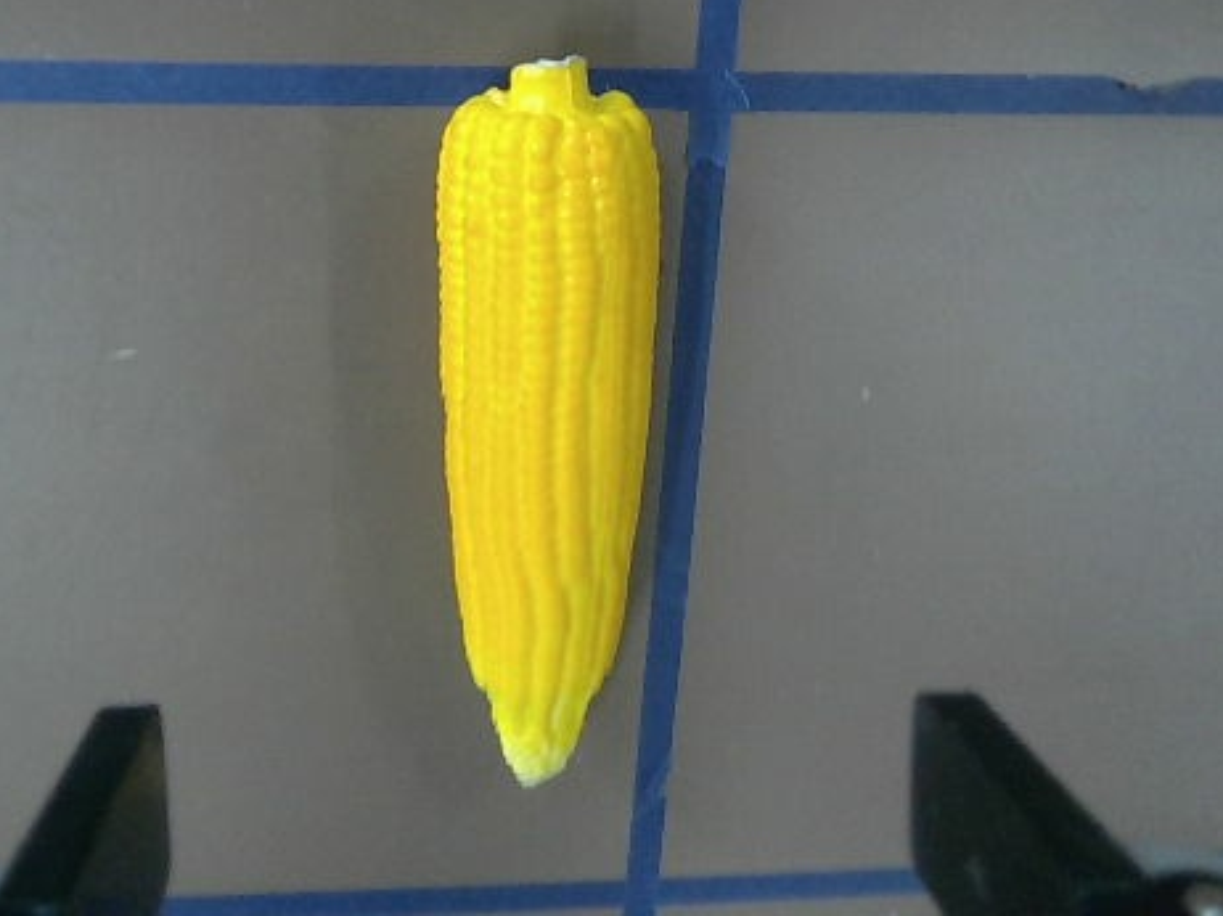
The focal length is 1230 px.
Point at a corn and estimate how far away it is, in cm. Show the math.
Position in the image: (546, 443)
Edges: (446, 420), (652, 420)
Apparent span = 652 − 446 = 206 px
Physical span ≈ 4.8 cm
Distance = focal length × physical span / apparent span = 1230 × 4.8 / 206 = 28.7 cm
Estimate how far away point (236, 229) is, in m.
0.300
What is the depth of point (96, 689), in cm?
33.2
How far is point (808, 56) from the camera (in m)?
0.299
